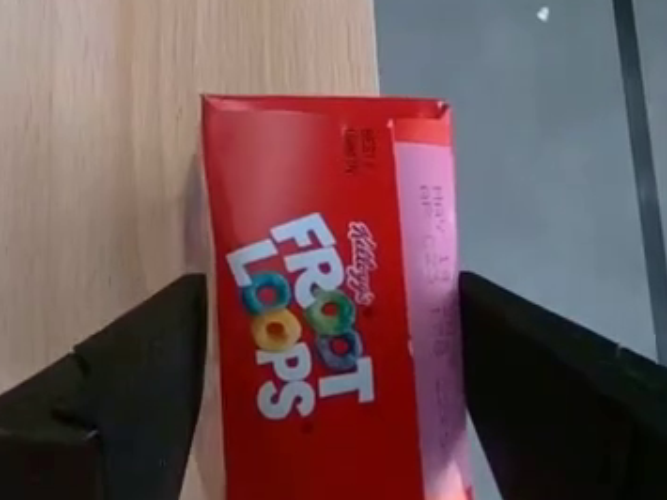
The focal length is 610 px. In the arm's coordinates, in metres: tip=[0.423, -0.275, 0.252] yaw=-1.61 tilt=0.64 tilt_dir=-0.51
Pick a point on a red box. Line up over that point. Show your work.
Red box: pixel (303, 324)
Going straight down, the gripper lands at: (335, 295)
Error right in the picture ≈ -0.011 m
Error up in the picture ≈ -0.004 m
Picture right, in the arm's axes = (cos(yaw), sin(yaw)) = (cos(-1.61), sin(-1.61)) = (-0.039, -0.999)
Picture up, in the arm's axes = (-sin(yaw), cos(yaw)) = (0.999, -0.039)
Move = error right × picture right + error up × picture up = -0.011 × (-0.039, -0.999) + (-0.004) × (0.999, -0.039) = (-0.004, 0.011) m
Target = tip + move = (0.423, -0.275) + (-0.004, 0.011) = (0.419, -0.264) m
Length of the move = √((-0.004)² + 0.011²) = 0.012 m
Already lined up (within 0.02 m)? 0.012 < 0.02, so yes
